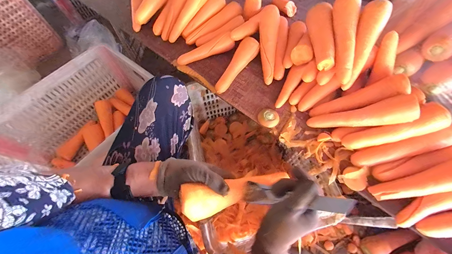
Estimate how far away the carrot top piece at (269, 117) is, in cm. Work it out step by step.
Edge pixels: (257, 118), (279, 118)
Real span ≈ 6.0 cm
Span in the image = 279 - 257 = 22 px
Focal length ≈ 190 px
Depth = focal length · real span / span in the image = 190 · 6.0 / 22 = 51.8 cm
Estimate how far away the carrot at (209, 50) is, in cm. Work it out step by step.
Edge pixels: (177, 63), (231, 39)
Real span ≈ 17.8 cm
Span in the image = √((231 - 177)² + (63 - 39)²) = 59 px
Depth = focal length · real span / span in the image = 190 · 17.8 / 59 = 57.3 cm
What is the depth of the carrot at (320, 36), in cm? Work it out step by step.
Edge pixels: (319, 3), (323, 70)
Real span ≈ 16.1 cm
Span in the image = √((323 - 319)² + (70 - 3)²) = 67 px
Depth = focal length · real span / span in the image = 190 · 16.1 / 67 = 45.7 cm
